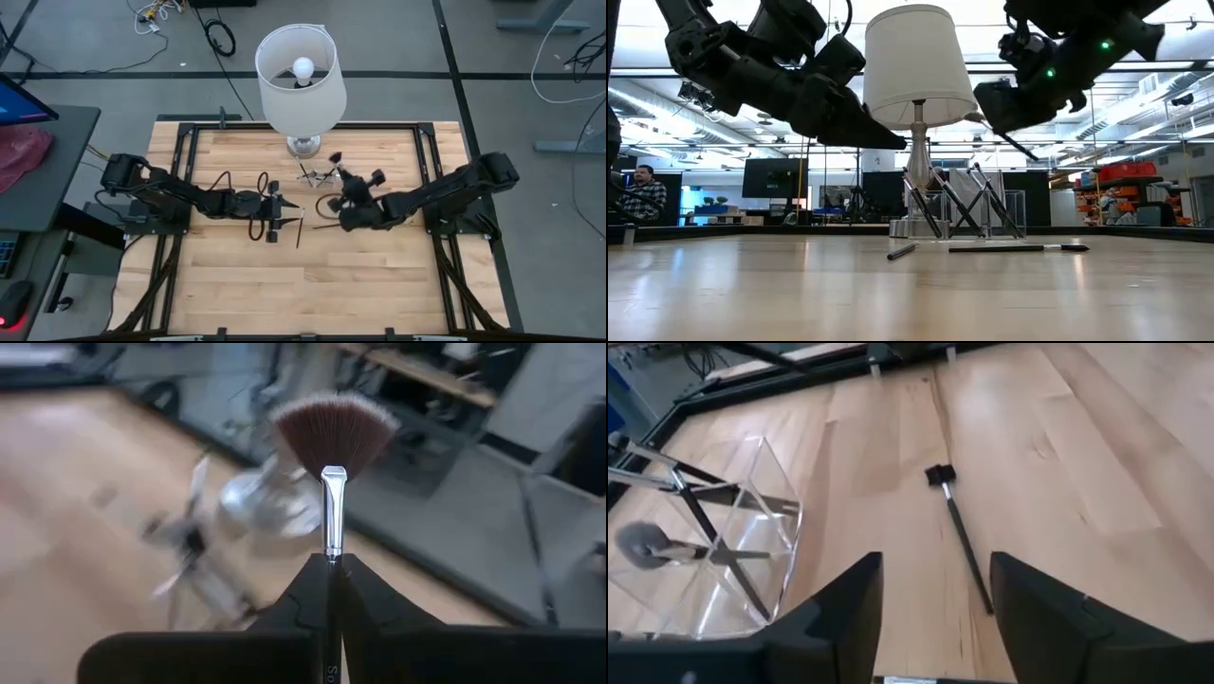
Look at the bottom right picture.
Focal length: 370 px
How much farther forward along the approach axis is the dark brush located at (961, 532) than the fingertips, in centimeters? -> 15.0 centimeters
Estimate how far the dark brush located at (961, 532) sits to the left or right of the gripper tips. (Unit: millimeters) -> 31 millimeters to the right
